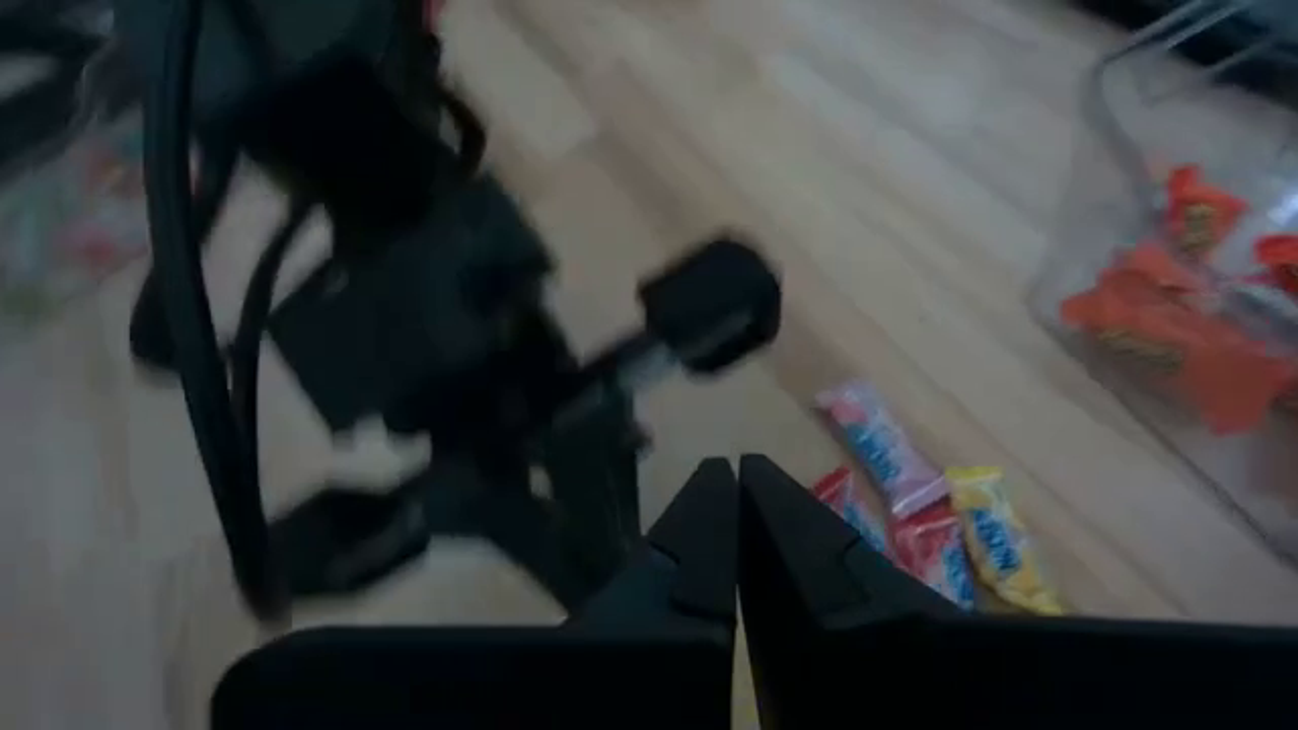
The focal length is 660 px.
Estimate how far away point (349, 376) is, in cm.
15.1
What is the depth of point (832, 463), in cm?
27.1
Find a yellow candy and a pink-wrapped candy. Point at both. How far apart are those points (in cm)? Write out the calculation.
Yellow candy: pixel (1006, 564), depth ≈ 22.4 cm
Pink-wrapped candy: pixel (913, 483), depth ≈ 25.2 cm
Difference in the image plane ≈ 3.1 cm
Depth difference = 25.2 − 22.4 = 2.8 cm
Distance = √(difference in the image plane² + depth difference²) = √(3.1² + 2.8²) = 4.2 cm
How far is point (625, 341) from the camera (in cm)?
21.0
